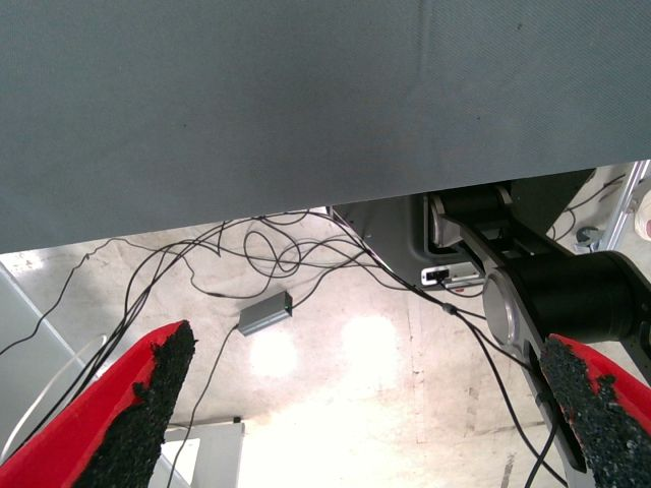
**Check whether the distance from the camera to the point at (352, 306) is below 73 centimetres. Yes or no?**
no

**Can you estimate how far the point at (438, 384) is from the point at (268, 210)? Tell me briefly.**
Going straight from the point at (268, 210) to the point at (438, 384) covers 1804 millimetres.

